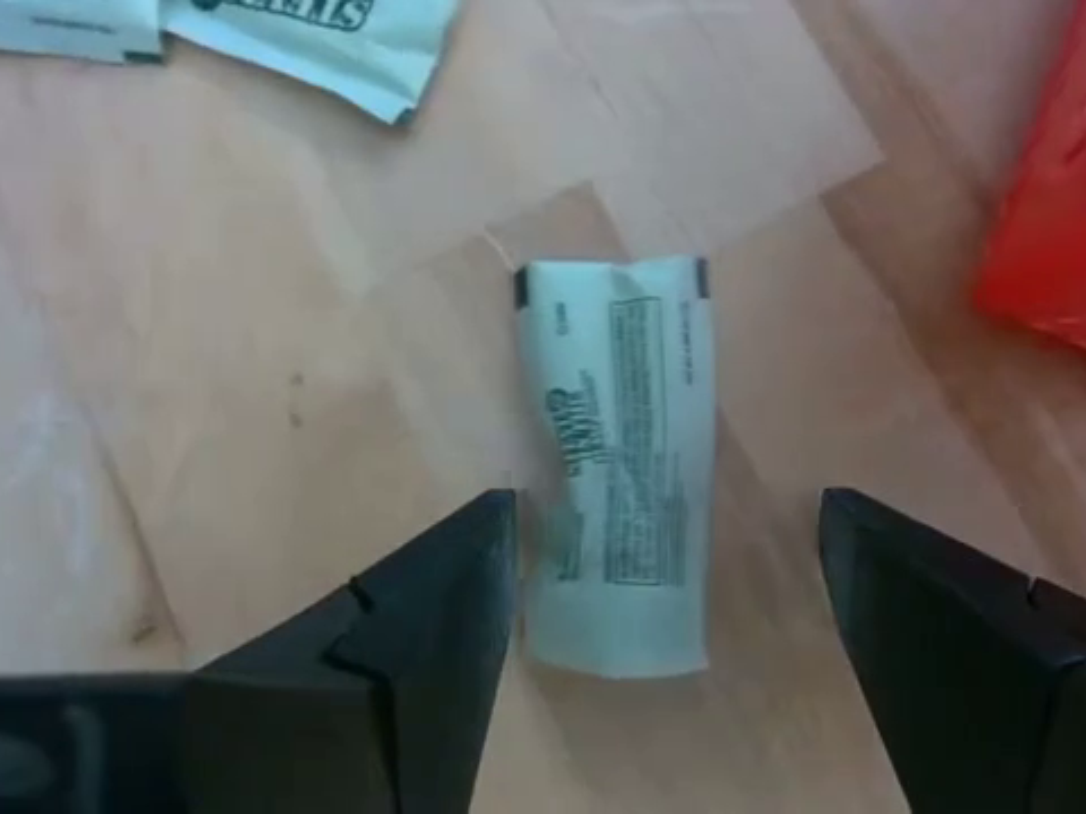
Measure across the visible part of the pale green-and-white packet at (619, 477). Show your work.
True size ≈ 6.0 cm
Endpoints: (614, 264), (625, 676)
Apparent size = √((625 − 614)² + (676 − 264)²) = 412 px
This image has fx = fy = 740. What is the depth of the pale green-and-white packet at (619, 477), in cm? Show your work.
Depth = focal length × true size / apparent size = 740 × 6.0 / 412 = 10.8 cm
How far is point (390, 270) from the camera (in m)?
0.116
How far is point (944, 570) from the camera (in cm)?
8.1
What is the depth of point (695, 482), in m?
0.110
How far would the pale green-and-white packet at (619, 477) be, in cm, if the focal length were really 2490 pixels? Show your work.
Depth = focal length × true size / apparent size = 2490 × 6.0 / 412 = 36.3 cm
